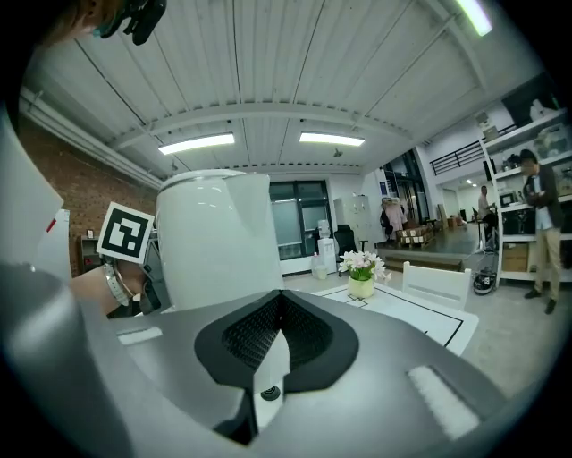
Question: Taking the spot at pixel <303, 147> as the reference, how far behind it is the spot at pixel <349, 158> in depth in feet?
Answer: Approx. 1.9 feet

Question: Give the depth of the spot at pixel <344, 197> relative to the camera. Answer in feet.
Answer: Approx. 10.5 feet

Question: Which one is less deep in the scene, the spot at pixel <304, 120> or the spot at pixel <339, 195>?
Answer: The spot at pixel <304, 120>

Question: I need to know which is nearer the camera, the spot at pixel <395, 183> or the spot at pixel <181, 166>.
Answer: The spot at pixel <181, 166>

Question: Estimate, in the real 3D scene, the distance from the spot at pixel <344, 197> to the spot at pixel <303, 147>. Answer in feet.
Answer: Approx. 5.2 feet

